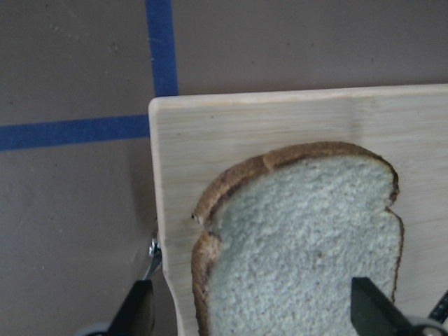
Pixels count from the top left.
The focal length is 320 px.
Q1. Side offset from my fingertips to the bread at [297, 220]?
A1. Centering the tool tip on the bread at [297, 220] calls for a sideways translation of 2.0 centimetres right.

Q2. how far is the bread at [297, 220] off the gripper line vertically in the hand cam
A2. In the gripper's frame, the bread at [297, 220] sits relative to its pointing line, up or down, at 3.7 centimetres up.

